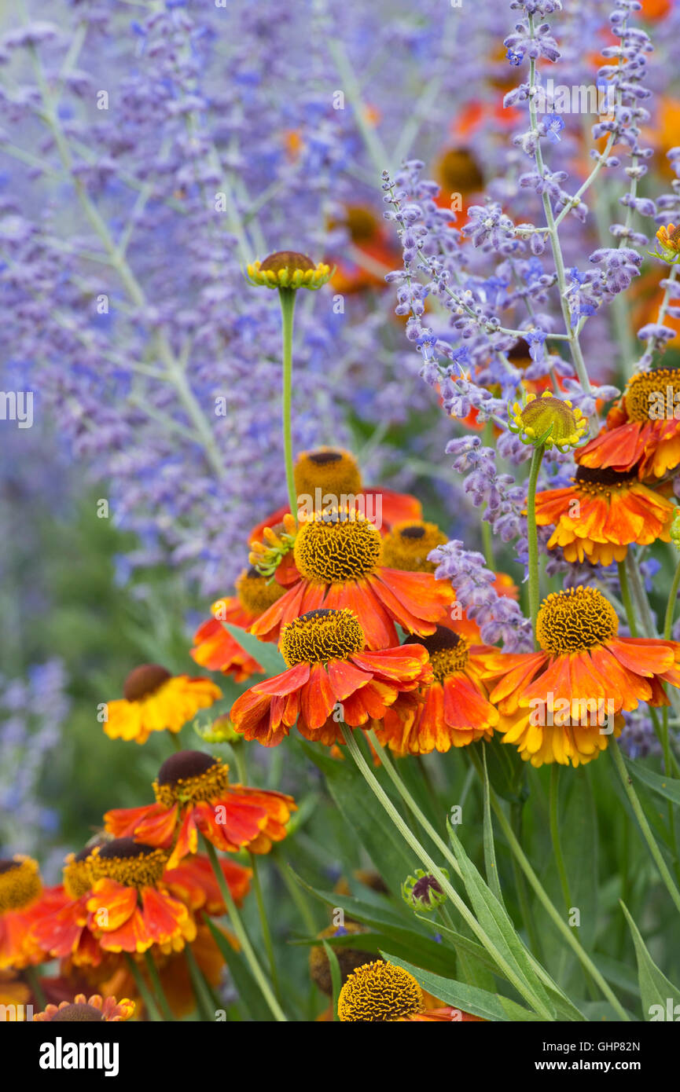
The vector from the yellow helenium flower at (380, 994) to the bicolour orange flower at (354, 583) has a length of 0.110 m.
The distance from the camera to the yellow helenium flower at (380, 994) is 0.385 m.
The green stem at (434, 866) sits 0.369 m from the camera.
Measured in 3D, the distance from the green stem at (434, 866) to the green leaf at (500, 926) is 0.027 m.
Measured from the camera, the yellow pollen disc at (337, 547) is 0.425 m away.
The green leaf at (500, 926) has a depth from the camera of 0.382 m.
